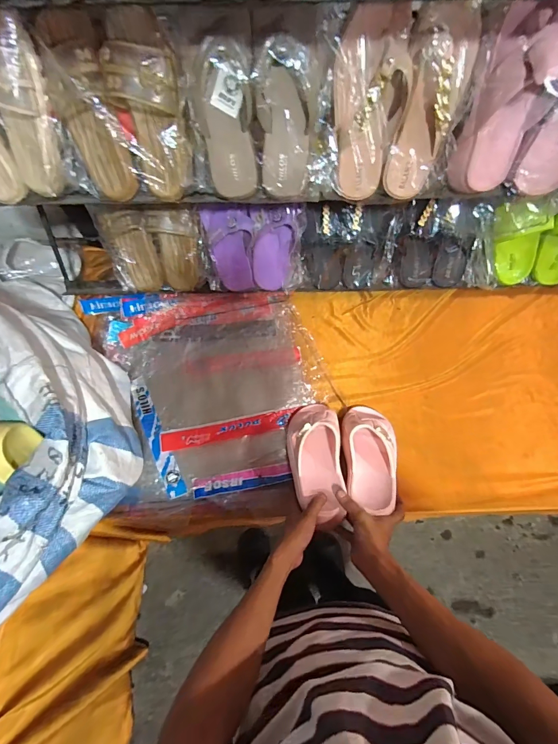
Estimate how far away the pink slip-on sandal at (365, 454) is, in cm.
68.1
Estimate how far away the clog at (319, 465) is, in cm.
66.4
